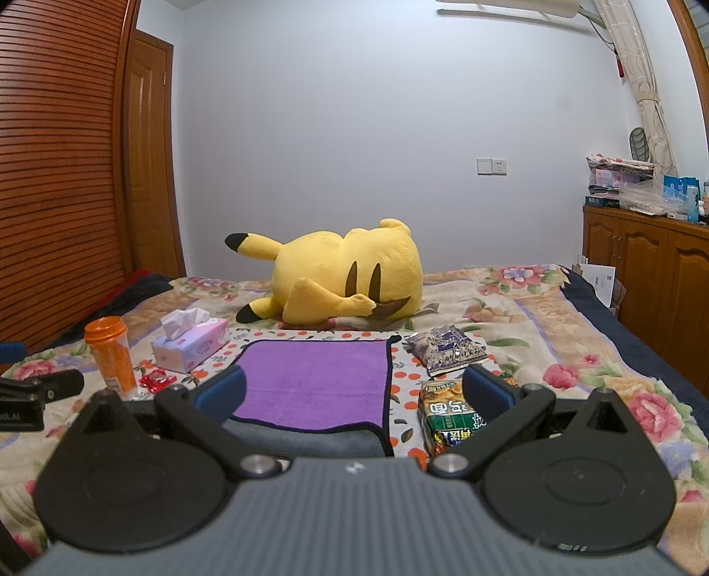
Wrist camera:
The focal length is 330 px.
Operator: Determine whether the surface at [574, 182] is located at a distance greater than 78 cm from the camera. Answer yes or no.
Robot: Yes
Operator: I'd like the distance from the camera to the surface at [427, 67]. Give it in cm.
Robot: Approximately 153.8 cm
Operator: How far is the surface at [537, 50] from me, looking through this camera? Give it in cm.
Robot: Approximately 137.1 cm
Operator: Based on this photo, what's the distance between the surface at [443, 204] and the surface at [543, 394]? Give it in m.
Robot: Approximately 1.805 m
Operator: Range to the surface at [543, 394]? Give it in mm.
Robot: Approximately 80 mm
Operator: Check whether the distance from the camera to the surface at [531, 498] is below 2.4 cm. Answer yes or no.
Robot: No
